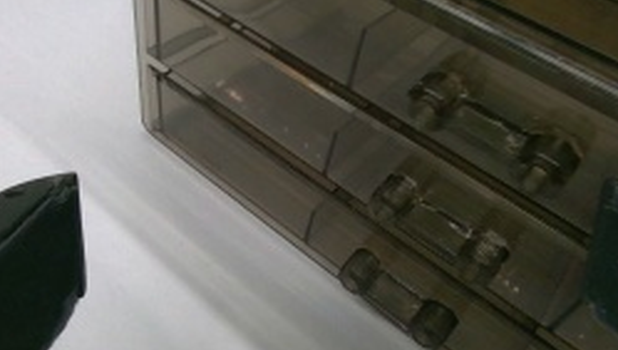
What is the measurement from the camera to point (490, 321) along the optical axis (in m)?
0.149

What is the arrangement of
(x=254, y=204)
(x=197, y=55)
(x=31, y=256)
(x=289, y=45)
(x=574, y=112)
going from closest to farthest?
(x=31, y=256) → (x=574, y=112) → (x=289, y=45) → (x=197, y=55) → (x=254, y=204)

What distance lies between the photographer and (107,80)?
227mm

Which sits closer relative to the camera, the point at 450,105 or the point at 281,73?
the point at 450,105

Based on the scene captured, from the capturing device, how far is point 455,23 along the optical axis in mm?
112

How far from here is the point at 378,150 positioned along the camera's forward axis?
0.468 ft

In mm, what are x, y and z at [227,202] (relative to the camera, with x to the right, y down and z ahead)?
(-30, 10, 195)

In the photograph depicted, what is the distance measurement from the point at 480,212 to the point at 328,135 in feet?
0.148

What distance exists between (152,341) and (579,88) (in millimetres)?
129

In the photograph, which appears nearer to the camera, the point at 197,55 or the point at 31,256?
the point at 31,256

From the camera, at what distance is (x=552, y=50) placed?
104 mm

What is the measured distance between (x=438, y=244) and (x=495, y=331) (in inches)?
1.33

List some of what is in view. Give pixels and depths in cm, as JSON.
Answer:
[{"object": "box", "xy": [274, 65], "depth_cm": 15.0}]

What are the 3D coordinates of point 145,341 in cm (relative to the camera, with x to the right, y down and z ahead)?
(-4.8, 4.9, 15.8)

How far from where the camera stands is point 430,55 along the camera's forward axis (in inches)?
4.70

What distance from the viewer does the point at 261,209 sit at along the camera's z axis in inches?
7.49

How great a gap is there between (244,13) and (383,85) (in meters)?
0.046

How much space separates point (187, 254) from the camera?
0.179 meters
